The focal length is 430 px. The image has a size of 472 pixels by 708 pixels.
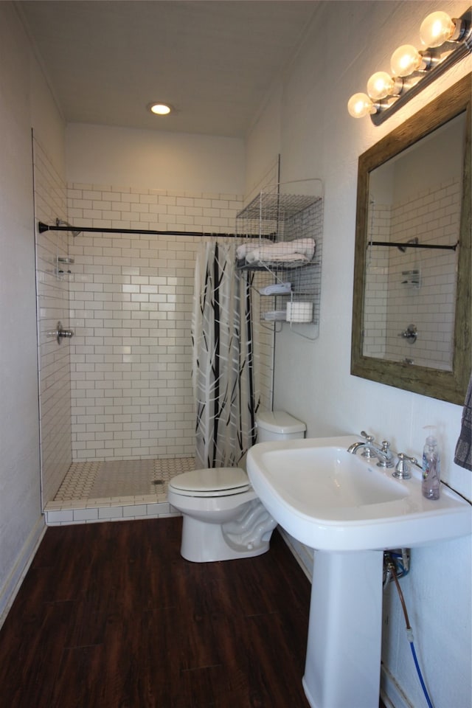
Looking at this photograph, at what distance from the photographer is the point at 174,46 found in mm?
2451

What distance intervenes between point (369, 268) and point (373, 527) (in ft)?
3.20

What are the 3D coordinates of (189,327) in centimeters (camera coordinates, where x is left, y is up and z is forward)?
(41, 23, 381)

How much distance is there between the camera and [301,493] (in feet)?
4.88

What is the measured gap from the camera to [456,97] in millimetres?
1159

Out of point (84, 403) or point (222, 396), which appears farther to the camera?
point (84, 403)

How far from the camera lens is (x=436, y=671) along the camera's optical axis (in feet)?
4.20

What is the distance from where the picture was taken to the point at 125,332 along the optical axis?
3.71m

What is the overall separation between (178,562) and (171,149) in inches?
125

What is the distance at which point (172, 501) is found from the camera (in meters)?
2.29

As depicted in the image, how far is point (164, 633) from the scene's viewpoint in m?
1.82

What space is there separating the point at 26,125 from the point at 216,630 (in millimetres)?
2758

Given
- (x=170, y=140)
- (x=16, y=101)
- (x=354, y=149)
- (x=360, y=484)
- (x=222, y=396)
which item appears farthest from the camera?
(x=170, y=140)

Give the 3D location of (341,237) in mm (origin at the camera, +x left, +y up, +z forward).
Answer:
(-469, 522, 1907)

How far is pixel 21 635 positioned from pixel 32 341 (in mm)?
1463

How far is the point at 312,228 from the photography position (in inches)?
87.5

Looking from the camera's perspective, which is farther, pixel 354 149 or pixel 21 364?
pixel 21 364

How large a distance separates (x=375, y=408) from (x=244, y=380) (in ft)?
4.63

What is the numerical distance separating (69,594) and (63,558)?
0.35 meters

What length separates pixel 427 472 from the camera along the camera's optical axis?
1187 millimetres

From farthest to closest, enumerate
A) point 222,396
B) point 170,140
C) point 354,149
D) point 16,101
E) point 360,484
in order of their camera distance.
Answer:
point 170,140, point 222,396, point 16,101, point 354,149, point 360,484

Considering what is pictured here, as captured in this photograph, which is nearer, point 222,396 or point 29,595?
point 29,595

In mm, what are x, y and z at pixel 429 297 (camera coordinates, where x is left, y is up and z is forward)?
(-594, 173, 1312)
